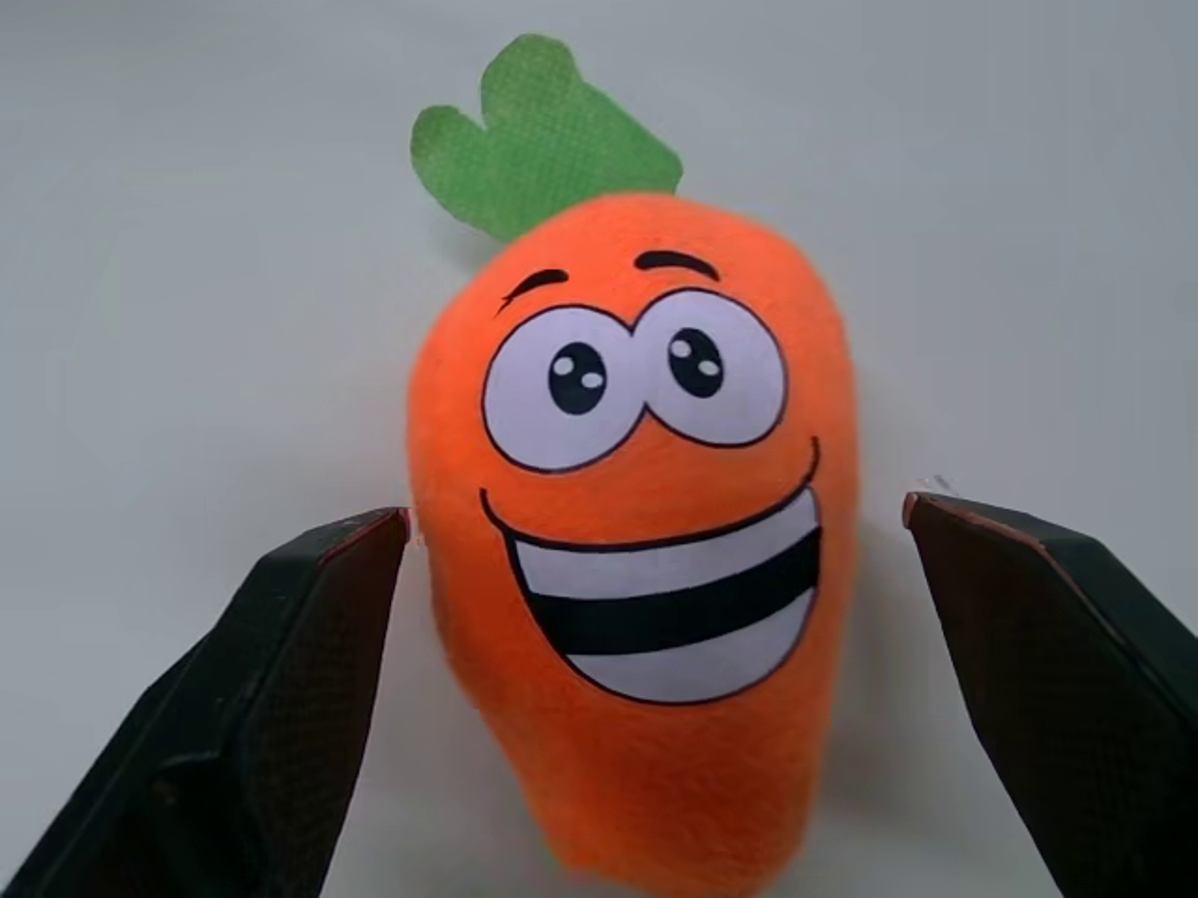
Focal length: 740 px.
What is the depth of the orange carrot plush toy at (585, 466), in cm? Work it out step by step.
Actual span ≈ 6.0 cm
Edge pixels: (410, 464), (855, 470)
Span in pixels = √((855 − 410)² + (470 − 464)²) = 445 px
Distance from the camera = focal length × actual span ÷ span in pixels = 740 × 6.0 ÷ 445 = 10.0 cm
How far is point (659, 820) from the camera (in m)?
0.090
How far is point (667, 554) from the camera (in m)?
0.088
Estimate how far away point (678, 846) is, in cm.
9.0
